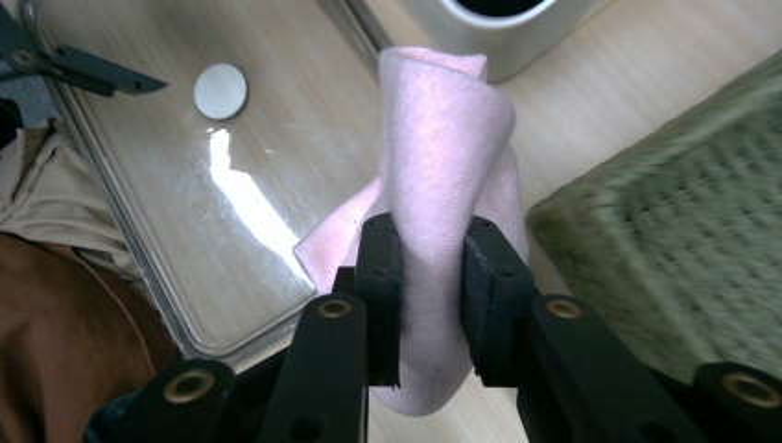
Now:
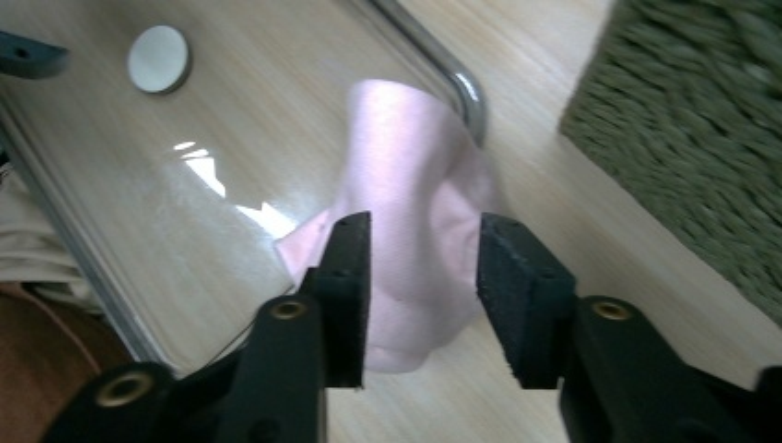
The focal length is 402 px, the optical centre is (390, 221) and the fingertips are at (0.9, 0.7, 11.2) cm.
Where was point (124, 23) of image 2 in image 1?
[194, 51]
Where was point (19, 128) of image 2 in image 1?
[85, 118]
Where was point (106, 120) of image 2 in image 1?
[166, 131]
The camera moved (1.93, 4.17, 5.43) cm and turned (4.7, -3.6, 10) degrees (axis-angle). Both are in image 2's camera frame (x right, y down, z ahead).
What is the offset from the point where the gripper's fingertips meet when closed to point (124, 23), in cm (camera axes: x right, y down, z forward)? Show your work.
In image 1: (194, 51)
Lens distortion: small
With the camera's turn undone = (194, 51) rotated by (-4.7, 3.6, -10) degrees = (207, 125)
Parallax in y = 125 - 23 = 102 px
Pixels from centre = 125 - 221 = -96 px
Depth = (focal length × move down - pixels from centre × move ahead) / parallax = (402 × 4.17 - (-96) × 5.43) / 102 = (1676.34 - (-521.28)) / 102 = 2197.62 / 102 = 21.5 cm
Right of the camera ≈ -14.3 cm
Down from the camera ≈ -10.8 cm
From the fingertips = (right, down, depth) - fingertips = (-14.3, -10.8, 21.5) - (0.9, 0.7, 11.2) = (-15.2, -11.5, 10.3) cm
Between the fingers? no
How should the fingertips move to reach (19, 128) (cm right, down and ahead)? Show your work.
In image 1: (85, 118)
Lens distortion: small
With the camera's turn undone = (85, 118) rotated by (-4.7, 3.6, -10) degrees = (117, 205)
Parallax in x = 117 - 19 = 98 px
Pixels from centre = 117 - 390 = -273 px
Depth = (focal length × move right - pixels from centre × move ahead) / parallax = (402 × 1.93 - (-273) × 5.43) / 98 = (775.86 - (-1482.39)) / 98 = 2258.25 / 98 = 23.0 cm
Right of the camera ≈ -21.4 cm
Down from the camera ≈ -5.4 cm
From the fingertips = (right, down, depth) - fingertips = (-21.4, -5.4, 23.0) - (0.9, 0.7, 11.2) = (-22.3, -6.1, 11.8) cm
Between the fingers? no
